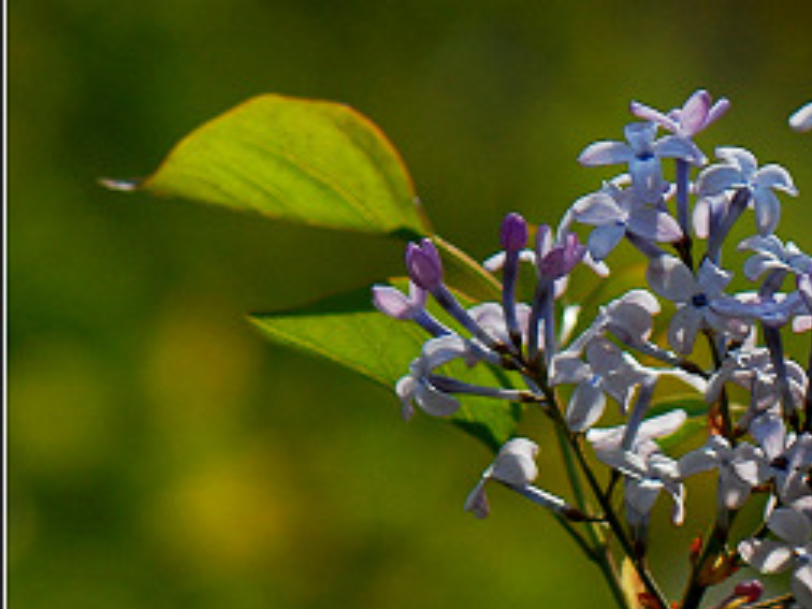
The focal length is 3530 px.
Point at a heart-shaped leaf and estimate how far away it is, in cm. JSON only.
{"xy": [291, 169], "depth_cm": 52.9}
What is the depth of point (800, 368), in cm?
52.1
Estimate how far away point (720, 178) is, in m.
0.518
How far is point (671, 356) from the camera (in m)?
0.524
